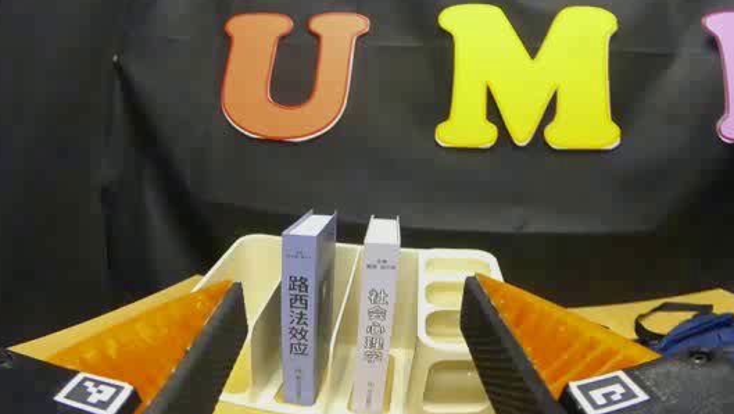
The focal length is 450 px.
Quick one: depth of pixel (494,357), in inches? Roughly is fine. 5 inches
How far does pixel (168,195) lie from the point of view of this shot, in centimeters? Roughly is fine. 86 centimeters
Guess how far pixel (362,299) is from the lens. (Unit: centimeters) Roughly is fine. 40 centimeters
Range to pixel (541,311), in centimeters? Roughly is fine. 13 centimeters
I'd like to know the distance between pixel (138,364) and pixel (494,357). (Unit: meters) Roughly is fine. 0.10 meters
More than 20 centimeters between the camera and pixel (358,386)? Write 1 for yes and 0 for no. 1
